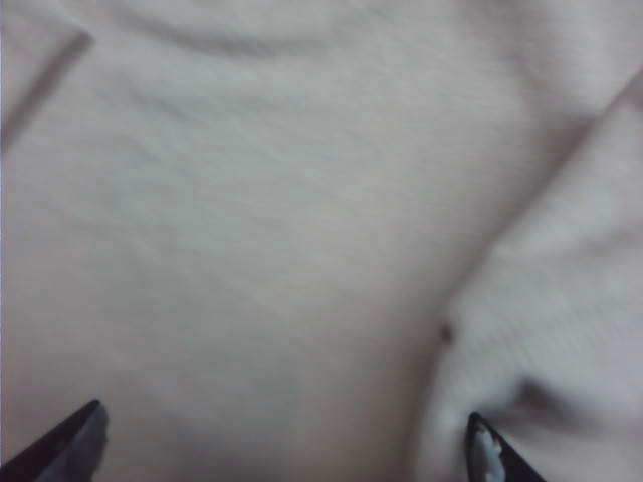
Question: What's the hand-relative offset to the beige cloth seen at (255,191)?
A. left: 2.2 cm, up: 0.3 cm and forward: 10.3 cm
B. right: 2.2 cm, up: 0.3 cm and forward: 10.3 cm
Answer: A.

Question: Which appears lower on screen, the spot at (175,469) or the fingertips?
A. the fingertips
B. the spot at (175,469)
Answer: B.

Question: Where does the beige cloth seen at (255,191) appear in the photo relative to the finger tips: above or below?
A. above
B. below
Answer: A.

